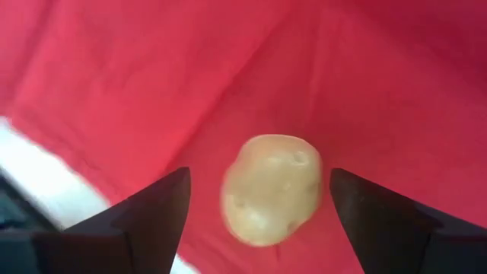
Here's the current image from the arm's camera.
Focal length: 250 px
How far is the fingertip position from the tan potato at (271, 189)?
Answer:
0.006 m
